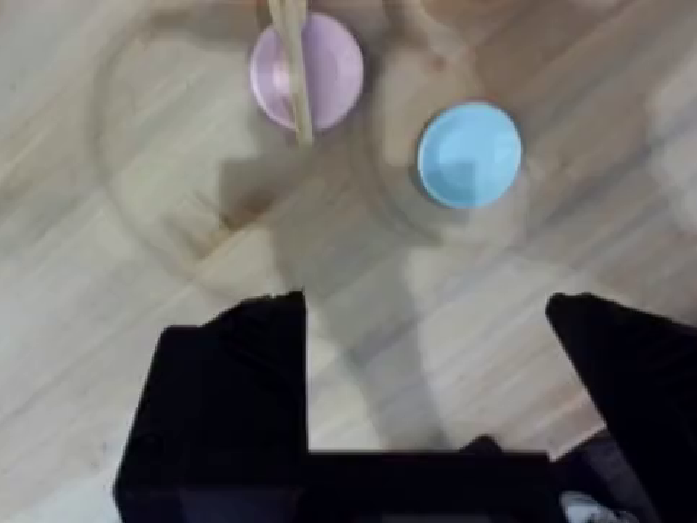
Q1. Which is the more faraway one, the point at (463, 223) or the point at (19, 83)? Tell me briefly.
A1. It's the point at (463, 223).

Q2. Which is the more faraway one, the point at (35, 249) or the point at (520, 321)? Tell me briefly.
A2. It's the point at (520, 321).

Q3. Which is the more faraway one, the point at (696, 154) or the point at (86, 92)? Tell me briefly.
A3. It's the point at (696, 154).

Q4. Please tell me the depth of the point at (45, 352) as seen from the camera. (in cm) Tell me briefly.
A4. It's roughly 40.9 cm from the lens.

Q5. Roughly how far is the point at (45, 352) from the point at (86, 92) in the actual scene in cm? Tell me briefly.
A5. It comes to 20.7 cm.

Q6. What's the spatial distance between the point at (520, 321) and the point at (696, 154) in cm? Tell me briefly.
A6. I get 18.8 cm.

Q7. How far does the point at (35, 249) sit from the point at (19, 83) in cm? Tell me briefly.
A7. 11.9 cm or so.

